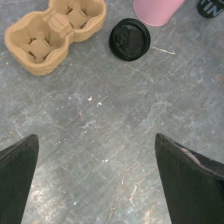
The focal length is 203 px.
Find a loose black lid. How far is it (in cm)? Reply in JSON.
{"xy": [130, 39], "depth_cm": 46.9}
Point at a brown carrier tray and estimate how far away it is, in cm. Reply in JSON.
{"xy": [19, 43], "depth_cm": 40.5}
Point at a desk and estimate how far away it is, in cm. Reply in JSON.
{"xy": [177, 93], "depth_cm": 50.4}
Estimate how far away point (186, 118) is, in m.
0.498
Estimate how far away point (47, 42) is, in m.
0.427
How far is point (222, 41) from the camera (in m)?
0.555
